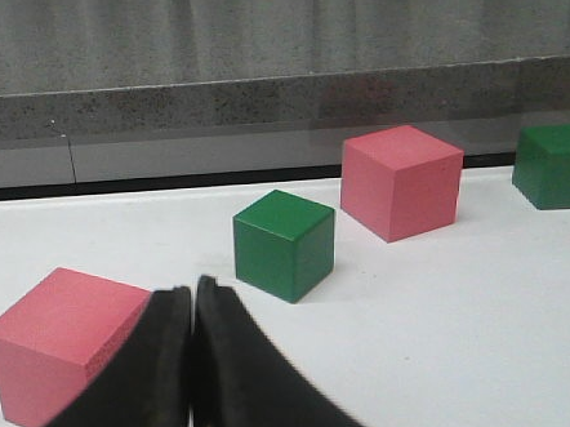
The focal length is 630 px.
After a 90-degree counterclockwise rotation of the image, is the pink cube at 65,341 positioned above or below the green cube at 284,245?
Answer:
below
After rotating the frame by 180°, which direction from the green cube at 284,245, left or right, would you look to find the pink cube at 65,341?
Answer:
right
